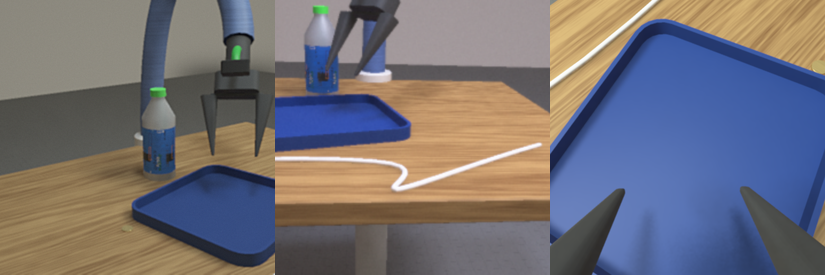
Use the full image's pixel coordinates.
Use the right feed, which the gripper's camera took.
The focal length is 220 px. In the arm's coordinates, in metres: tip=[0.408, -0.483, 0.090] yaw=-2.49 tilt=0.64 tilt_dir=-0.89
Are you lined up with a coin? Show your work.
Coin: at (819, 67)
Where the gripper would land, going straight down: (684, 201)
Error right in the picture ≈ 0.152 m
Error up in the picture ≈ 0.141 m
Picture right, in the arm's axes = (cos(yaw), sin(yaw)) = (cos(-2.49), sin(-2.49)) = (-0.795, -0.606)
Picture up, in the arm's axes = (-sin(yaw), cos(yaw)) = (0.606, -0.795)
Move = error right × picture right + error up × picture up = 0.152 × (-0.795, -0.606) + 0.141 × (0.606, -0.795) = (-0.035, -0.204) m
Goal = tip + move = (0.408, -0.483) + (-0.035, -0.204) = (0.373, -0.687) m
Distance to move = √((-0.035)² + (-0.204)²) = 0.207 m
Lined up (within 0.02 m)? 0.207 ≥ 0.02, so no
